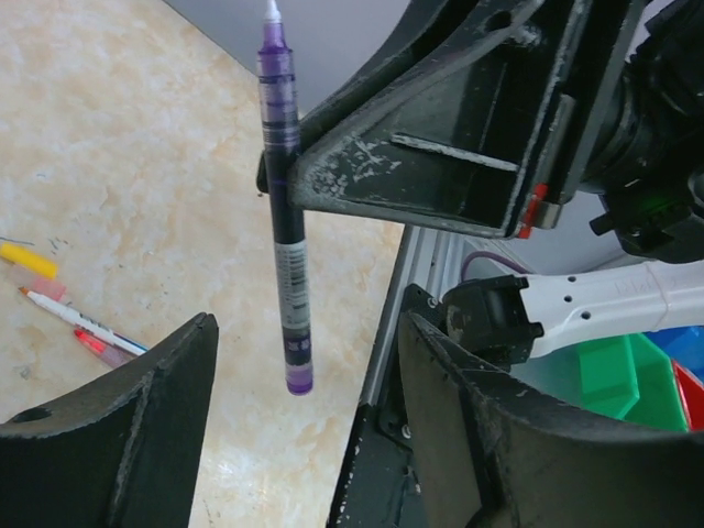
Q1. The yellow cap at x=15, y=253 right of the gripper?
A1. no

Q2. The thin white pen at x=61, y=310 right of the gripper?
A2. no

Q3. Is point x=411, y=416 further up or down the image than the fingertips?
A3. down

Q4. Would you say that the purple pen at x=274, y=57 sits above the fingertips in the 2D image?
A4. yes

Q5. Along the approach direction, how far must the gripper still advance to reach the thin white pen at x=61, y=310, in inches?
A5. 4.6

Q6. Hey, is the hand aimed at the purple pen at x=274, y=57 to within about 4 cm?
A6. no

